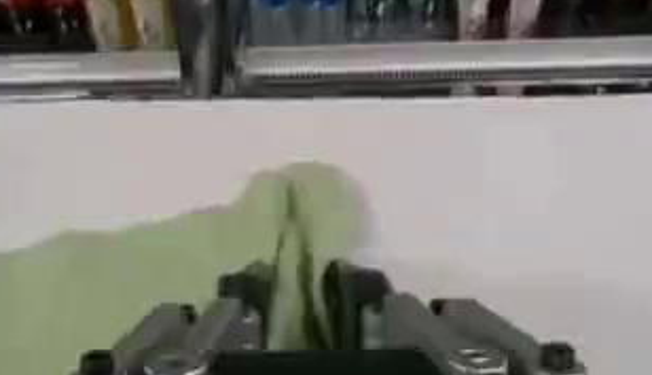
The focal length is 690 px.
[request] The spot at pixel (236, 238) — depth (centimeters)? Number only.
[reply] 24.1
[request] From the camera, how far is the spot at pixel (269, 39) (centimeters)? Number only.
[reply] 103.2
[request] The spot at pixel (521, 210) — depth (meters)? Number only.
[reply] 0.247
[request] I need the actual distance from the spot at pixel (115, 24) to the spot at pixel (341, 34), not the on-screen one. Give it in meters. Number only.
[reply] 0.346
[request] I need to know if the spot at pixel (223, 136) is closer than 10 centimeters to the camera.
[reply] No
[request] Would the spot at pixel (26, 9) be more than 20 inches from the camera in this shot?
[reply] Yes
